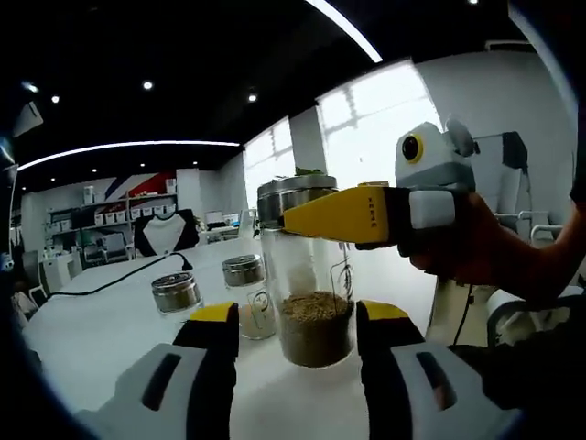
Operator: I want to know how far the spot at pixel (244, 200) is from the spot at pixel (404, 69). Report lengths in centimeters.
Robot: around 412.0 centimetres
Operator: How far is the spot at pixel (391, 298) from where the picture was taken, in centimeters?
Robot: around 21.9 centimetres
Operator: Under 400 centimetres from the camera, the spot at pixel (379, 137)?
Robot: yep
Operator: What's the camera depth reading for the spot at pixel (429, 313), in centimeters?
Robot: around 15.9 centimetres
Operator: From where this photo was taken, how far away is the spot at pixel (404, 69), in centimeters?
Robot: around 166.2 centimetres
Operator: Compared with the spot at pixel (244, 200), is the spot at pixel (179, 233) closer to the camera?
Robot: yep
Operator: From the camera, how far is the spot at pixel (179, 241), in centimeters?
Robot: around 103.2 centimetres
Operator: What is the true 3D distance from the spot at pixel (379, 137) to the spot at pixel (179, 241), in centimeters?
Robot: around 242.3 centimetres
